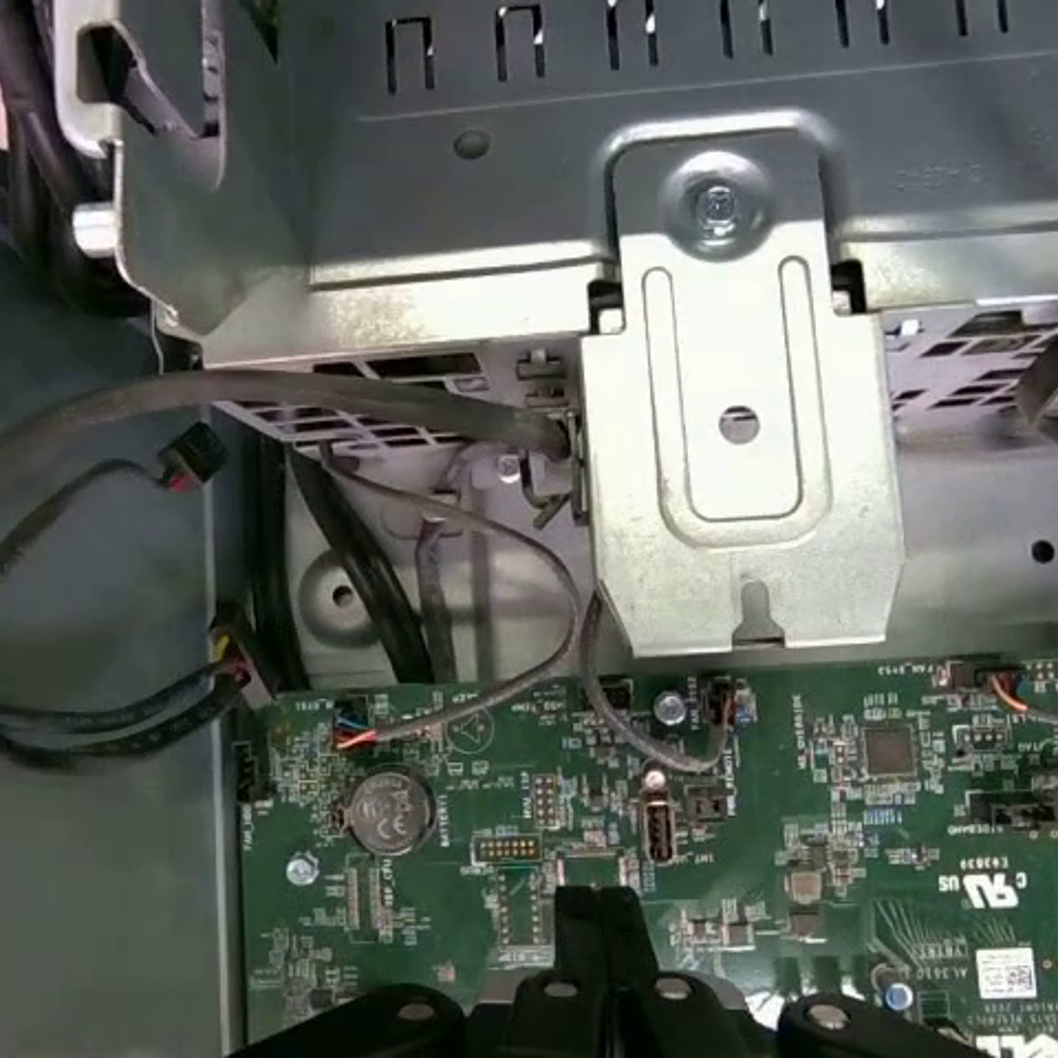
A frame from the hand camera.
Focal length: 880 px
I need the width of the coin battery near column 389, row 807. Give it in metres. Around 0.023 m, I'd say.
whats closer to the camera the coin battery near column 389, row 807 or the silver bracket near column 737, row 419 I'd say the silver bracket.
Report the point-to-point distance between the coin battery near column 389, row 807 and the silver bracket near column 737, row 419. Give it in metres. About 0.129 m, straight-line.
